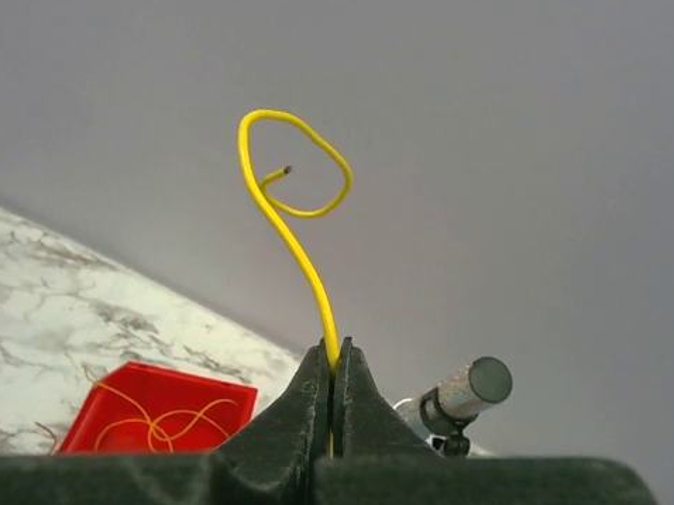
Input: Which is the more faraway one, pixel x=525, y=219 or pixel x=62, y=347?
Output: Of pixel x=525, y=219 and pixel x=62, y=347, the more distant from the viewpoint is pixel x=62, y=347.
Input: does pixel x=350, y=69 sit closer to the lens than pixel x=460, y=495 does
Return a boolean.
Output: False
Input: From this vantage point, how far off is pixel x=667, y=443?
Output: Relative to the camera, pixel x=667, y=443 sits at a depth of 23.1 inches.
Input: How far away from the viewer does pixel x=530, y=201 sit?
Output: The camera is separated from pixel x=530, y=201 by 20.8 inches.
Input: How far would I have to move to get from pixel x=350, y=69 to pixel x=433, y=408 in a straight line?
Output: The distance of pixel x=350, y=69 from pixel x=433, y=408 is about 13.0 inches.
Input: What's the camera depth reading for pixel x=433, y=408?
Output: The camera is separated from pixel x=433, y=408 by 19.2 inches.
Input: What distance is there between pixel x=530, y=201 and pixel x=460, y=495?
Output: In the real scene, pixel x=530, y=201 and pixel x=460, y=495 are separated by 21.0 inches, point to point.
